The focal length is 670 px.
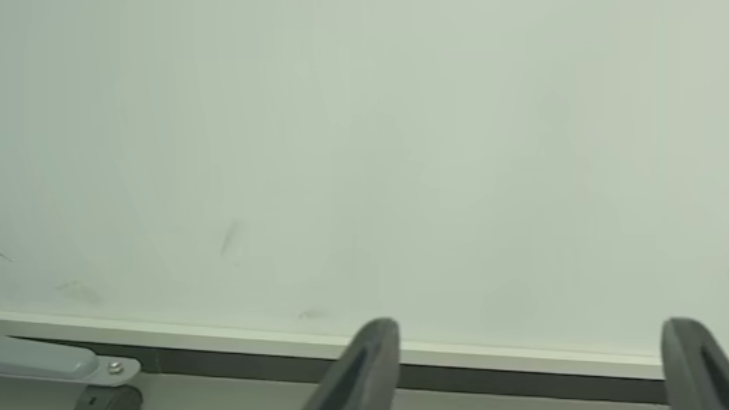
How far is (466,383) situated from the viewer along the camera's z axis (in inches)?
31.09

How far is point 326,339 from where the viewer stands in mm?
786

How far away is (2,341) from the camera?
2.536 feet

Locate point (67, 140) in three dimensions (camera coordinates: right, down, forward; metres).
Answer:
(-0.282, -0.058, 0.743)

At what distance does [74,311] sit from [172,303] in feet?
0.38

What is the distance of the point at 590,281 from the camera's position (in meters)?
0.70

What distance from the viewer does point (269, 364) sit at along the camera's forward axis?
81.7 cm

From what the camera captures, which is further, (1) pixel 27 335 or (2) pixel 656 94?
(1) pixel 27 335

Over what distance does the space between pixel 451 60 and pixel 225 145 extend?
0.24 m

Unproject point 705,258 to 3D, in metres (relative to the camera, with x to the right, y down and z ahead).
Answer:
(0.368, 0.052, 0.666)

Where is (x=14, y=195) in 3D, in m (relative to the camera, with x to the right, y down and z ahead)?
(-0.351, -0.004, 0.779)

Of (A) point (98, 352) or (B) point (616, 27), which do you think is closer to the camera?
(B) point (616, 27)

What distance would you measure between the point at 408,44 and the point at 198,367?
455mm

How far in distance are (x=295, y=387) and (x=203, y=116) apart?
326mm

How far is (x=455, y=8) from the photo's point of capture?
62.2 centimetres

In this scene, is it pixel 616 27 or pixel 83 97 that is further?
pixel 83 97

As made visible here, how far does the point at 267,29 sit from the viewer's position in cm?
66.3

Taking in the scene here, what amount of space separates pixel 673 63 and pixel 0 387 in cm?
80.9

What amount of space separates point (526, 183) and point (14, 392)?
0.62 metres

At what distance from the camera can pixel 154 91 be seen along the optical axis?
0.71 m

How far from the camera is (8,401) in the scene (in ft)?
2.66
